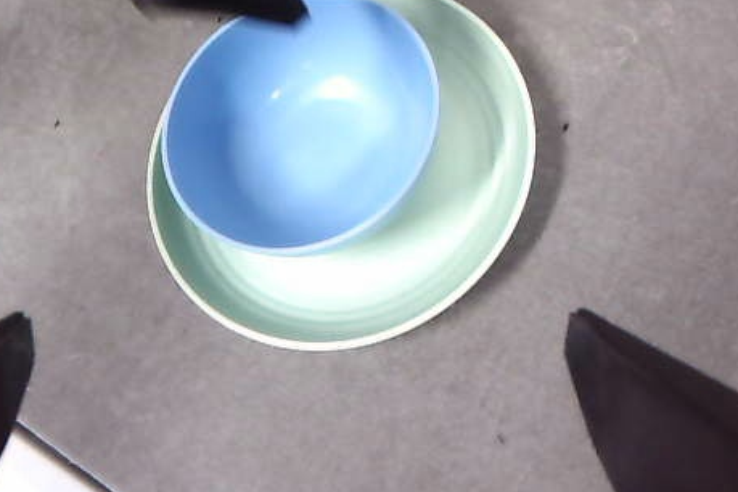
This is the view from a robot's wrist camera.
With respect to the gripper tips, the lateral displacement of the plate at pixel (x=473, y=179) is 85 mm to the right.
The approach depth from the fingertips to the bowl at pixel (x=303, y=121) is about 272 mm.
